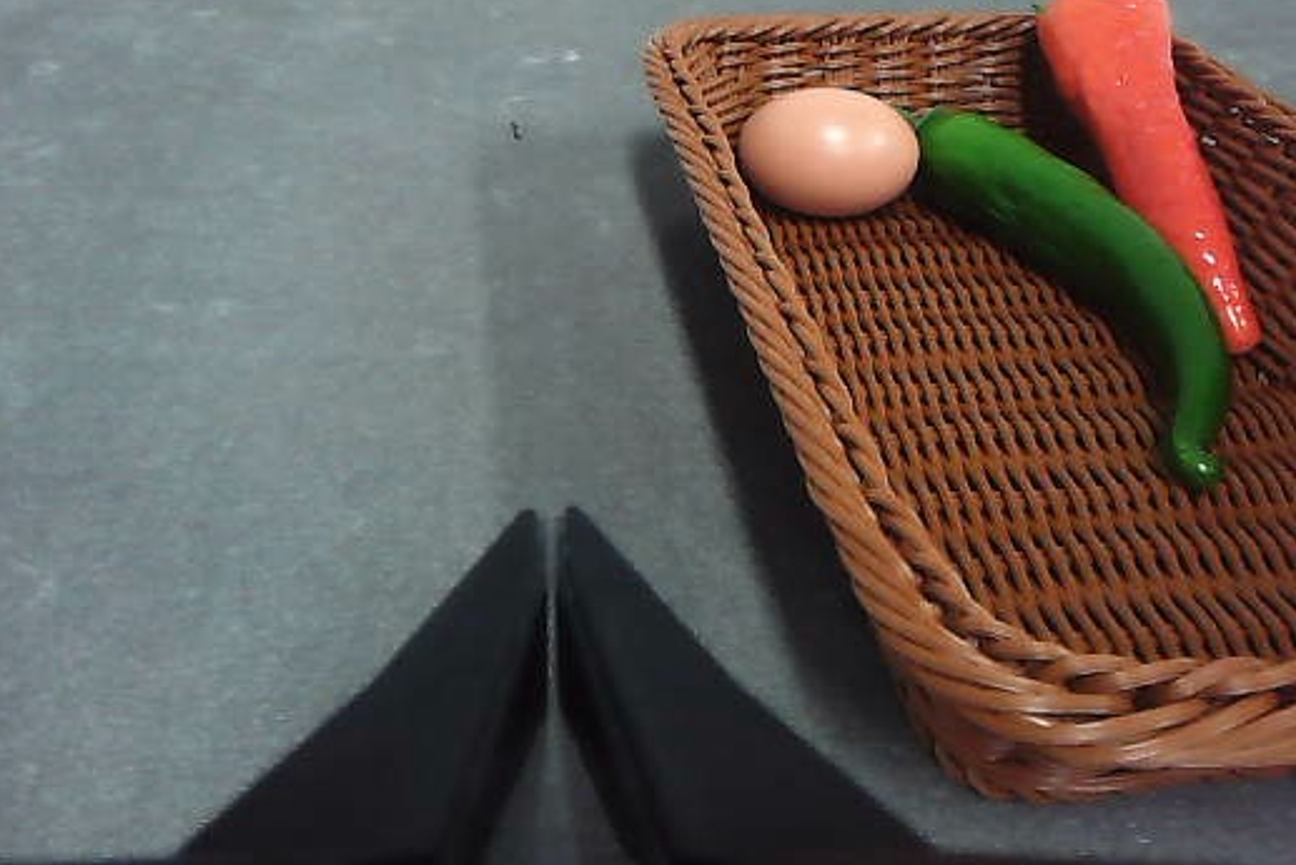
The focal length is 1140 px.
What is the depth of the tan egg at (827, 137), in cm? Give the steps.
Actual span ≈ 4.4 cm
Edges: (827, 89), (827, 216)
Span in the image = 216 - 89 = 127 px
Depth = focal length * actual span / span in the image = 1140 * 4.4 / 127 = 39.5 cm
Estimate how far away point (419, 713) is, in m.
0.081
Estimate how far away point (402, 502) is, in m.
0.295
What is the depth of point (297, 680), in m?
0.248
